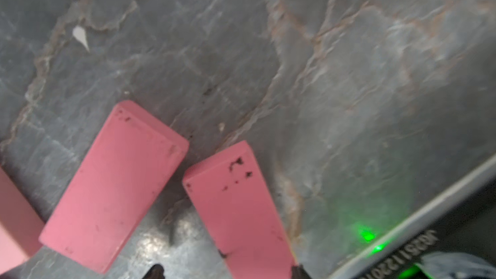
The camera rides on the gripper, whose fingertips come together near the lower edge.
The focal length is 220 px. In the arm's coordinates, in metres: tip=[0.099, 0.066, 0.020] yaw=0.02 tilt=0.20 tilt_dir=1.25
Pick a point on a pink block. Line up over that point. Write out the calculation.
Pink block: at (137, 153)
Where the gripper would land: (232, 275)
Error right in the picture ≈ -0.033 m
Error up in the picture ≈ 0.052 m
Picture right, in the arm's axes = (cos(yaw), sin(yaw)) = (cos(0.02), sin(0.02)) = (1.000, 0.020)
Picture up, in the arm's axes = (-sin(yaw), cos(yaw)) = (-0.020, 1.000)
Move = error right · picture right + error up · picture up = -0.033 · (1.000, 0.020) + 0.052 · (-0.020, 1.000) = (-0.034, 0.051) m
Goal = tip + move = (0.099, 0.066) + (-0.034, 0.051) = (0.065, 0.117) m
Length of the move = √((-0.034)² + 0.051²) = 0.061 m
Lined up before moving (within 0.02 m)? 0.061 ≥ 0.02, so no
